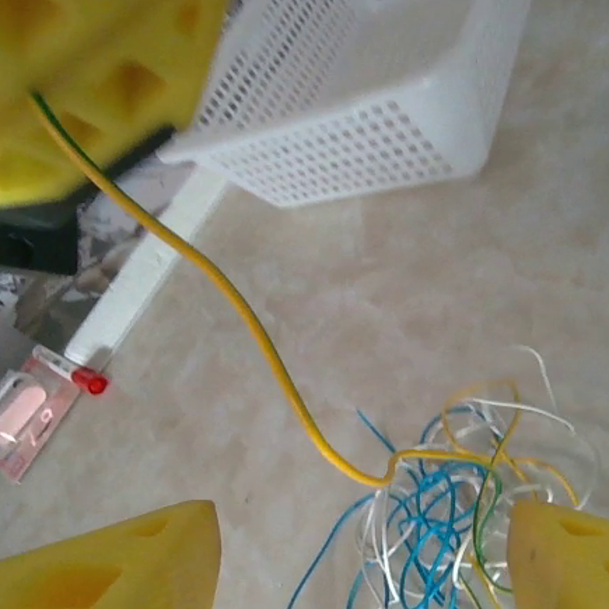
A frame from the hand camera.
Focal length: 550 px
Where would you grab the white basket located at (409, 108), its left or right side, to pull it out toward the nearest side edge of the image?
Answer: Right.
Which side of the photo is the white basket located at (409, 108) on, left or right?
Answer: Right.
